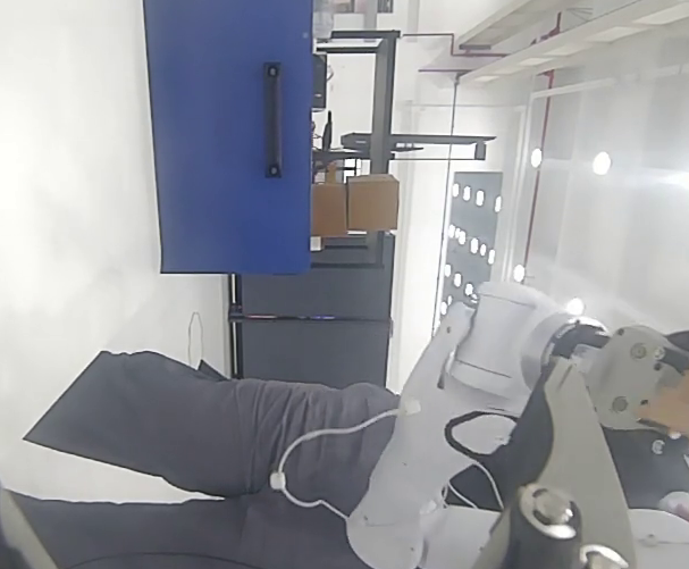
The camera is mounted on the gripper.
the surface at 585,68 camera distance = 6.8 m.
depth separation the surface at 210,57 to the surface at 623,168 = 5.5 m.
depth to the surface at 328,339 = 3.8 m.
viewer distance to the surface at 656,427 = 0.4 m.
